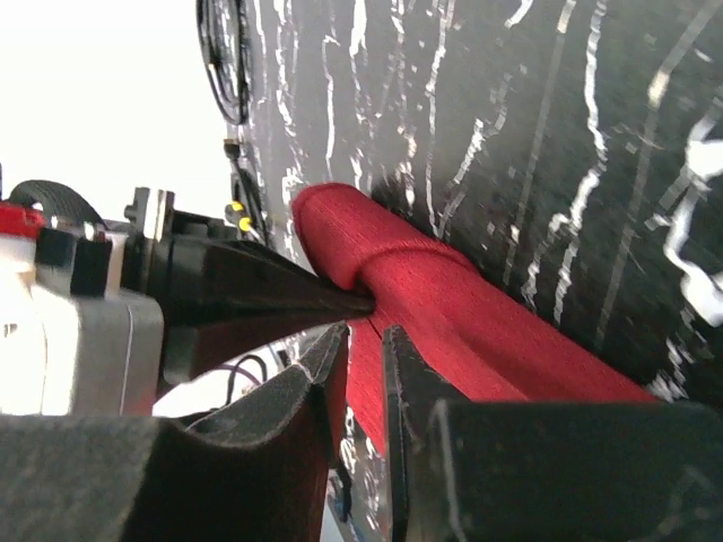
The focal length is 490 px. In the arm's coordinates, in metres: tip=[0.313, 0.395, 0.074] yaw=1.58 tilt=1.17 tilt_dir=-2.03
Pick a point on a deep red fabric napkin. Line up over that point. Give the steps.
Deep red fabric napkin: at (507, 360)
Spot straight below the gripper: (459, 308)
Error right in the image ~ 0.027 m
Error up in the image ~ -0.004 m
Image right, in the arm's axes = (cos(yaw), sin(yaw)) = (cos(1.58), sin(1.58)) = (-0.009, 1.000)
Image up, in the arm's axes = (-sin(yaw), cos(yaw)) = (-1.000, -0.009)
Move = error right * image right + error up * image up = 0.027 * (-0.009, 1.000) + (-0.004) * (-1.000, -0.009) = (0.004, 0.027) m
New position = tip + move = (0.313, 0.395) + (0.004, 0.027) = (0.317, 0.422) m
Length of the move = sqrt(0.004**2 + 0.027**2) = 0.027 m
Lined up to begin with (within 0.02 m)? 0.027 >= 0.02, so no
